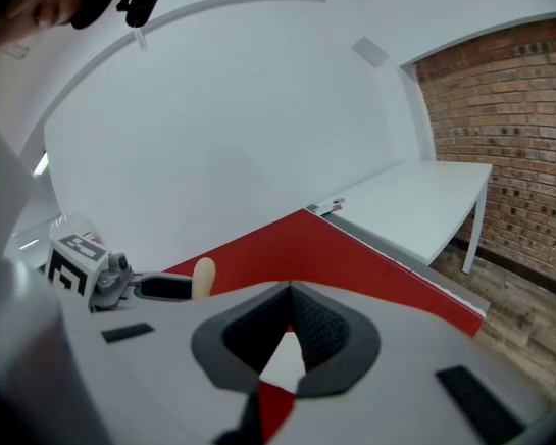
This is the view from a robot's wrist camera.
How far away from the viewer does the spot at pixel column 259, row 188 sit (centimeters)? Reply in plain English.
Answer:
It's 80.1 centimetres away.
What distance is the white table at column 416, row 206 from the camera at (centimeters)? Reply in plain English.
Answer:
Close to 44.1 centimetres.
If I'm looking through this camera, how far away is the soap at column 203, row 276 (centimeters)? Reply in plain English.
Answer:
It's about 18.9 centimetres away.
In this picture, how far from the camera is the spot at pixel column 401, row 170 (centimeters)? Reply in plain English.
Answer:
Around 76.6 centimetres.
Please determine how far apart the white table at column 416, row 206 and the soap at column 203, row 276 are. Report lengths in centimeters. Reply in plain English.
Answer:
The distance is about 66.1 centimetres.
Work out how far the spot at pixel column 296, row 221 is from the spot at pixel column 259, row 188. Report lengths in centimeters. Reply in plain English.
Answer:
I get 26.3 centimetres.
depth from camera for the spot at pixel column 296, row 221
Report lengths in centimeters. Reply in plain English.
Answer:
Roughly 76.2 centimetres.
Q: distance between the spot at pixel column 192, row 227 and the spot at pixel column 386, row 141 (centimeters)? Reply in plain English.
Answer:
Just about 137.1 centimetres.
